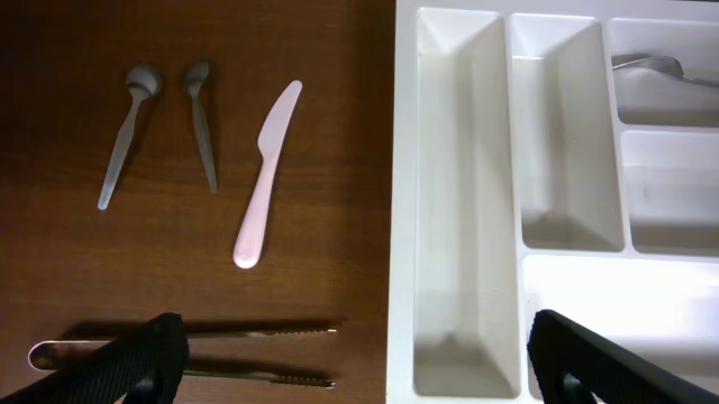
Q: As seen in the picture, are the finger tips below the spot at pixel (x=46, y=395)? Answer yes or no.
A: No.
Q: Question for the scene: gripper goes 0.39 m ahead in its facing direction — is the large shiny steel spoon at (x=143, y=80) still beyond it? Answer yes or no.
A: No.
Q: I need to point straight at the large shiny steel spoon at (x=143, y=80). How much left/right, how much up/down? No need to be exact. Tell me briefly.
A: Slide 0.19 m to the left and 0.03 m up.
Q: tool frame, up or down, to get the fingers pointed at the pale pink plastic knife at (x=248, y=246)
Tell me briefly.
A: Shift down.
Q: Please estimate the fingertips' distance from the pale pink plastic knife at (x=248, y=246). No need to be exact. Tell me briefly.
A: My estimate: 0.22 m.
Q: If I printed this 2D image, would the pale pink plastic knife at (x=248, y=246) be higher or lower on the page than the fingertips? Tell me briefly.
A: In the 2D image, the pale pink plastic knife at (x=248, y=246) appears higher than the fingertips.
